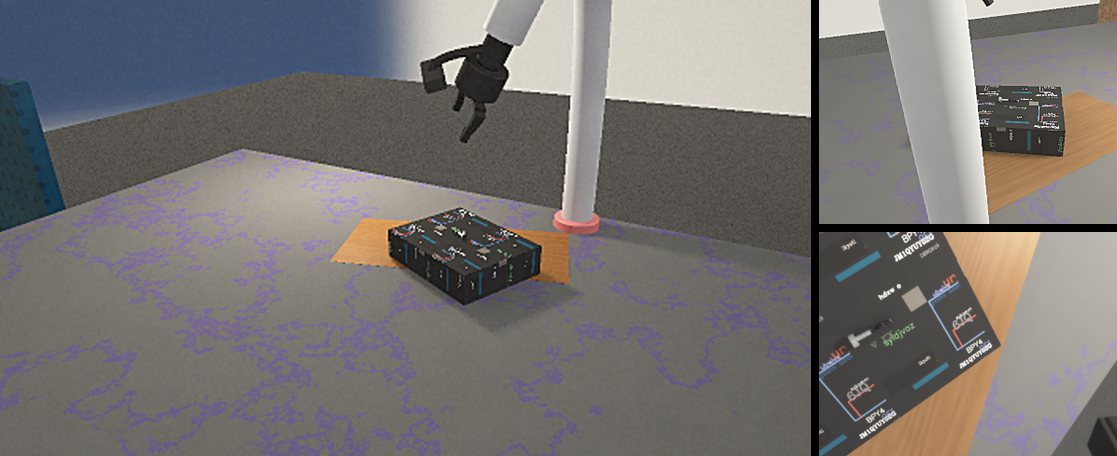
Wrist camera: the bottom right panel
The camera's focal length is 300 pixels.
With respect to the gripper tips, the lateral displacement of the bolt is 0.07 m left.
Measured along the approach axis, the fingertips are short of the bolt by 0.17 m.
